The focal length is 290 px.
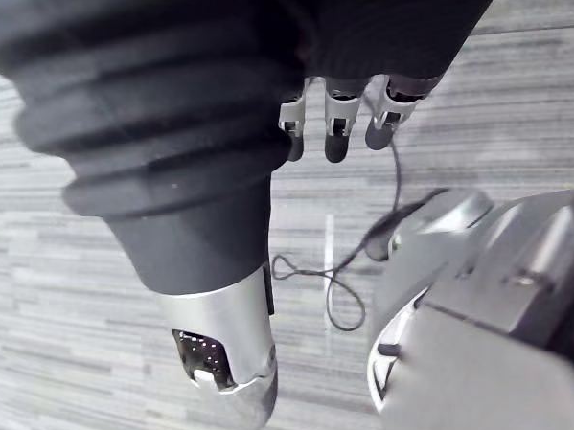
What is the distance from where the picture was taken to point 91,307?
2.842ft

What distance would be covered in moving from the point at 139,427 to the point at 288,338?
21.91 inches

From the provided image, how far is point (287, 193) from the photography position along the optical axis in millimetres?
677

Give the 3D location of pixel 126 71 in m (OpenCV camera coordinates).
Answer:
(-0.021, -0.018, 0.038)

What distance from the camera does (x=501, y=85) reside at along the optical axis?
1.708 ft

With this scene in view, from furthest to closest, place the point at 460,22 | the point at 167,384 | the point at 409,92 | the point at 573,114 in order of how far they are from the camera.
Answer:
the point at 167,384 → the point at 573,114 → the point at 409,92 → the point at 460,22

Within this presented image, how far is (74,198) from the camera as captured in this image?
4.8cm

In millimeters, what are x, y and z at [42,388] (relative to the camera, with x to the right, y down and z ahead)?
(-811, 576, 938)

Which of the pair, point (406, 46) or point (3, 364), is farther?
point (3, 364)

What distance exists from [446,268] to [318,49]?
0.106 meters

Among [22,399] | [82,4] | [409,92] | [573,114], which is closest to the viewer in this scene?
[82,4]

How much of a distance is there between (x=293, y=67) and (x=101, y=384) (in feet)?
3.678

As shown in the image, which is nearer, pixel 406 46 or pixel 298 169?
pixel 406 46

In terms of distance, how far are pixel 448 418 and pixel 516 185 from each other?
0.578 m

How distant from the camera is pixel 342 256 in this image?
0.640 m

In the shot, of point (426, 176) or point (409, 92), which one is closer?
point (409, 92)

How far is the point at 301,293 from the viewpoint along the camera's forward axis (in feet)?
2.199

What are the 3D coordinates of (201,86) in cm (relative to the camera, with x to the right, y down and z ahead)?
(-1.2, -1.8, 4.1)

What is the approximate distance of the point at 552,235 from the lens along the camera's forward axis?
0.305 ft

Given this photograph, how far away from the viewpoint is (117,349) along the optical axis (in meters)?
0.838

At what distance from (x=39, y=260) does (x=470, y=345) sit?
1.203 metres

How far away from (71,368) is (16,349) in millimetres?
263

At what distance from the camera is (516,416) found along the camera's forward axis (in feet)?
0.236
